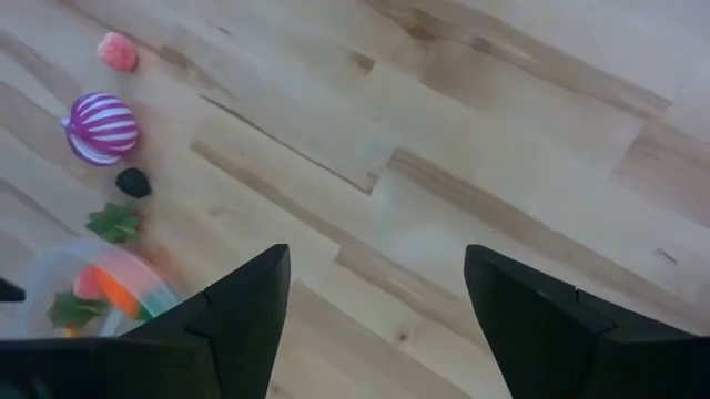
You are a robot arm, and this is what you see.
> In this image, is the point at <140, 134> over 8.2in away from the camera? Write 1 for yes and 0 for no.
1
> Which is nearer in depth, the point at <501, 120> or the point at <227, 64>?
point at <501, 120>
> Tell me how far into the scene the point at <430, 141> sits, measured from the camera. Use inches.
10.0
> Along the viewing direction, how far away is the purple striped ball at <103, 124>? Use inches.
10.8
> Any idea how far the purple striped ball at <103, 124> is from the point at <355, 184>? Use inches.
7.9
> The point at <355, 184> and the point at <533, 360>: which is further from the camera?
point at <355, 184>
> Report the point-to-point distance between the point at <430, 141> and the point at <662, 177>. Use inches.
5.7
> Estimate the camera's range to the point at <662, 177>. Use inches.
8.7
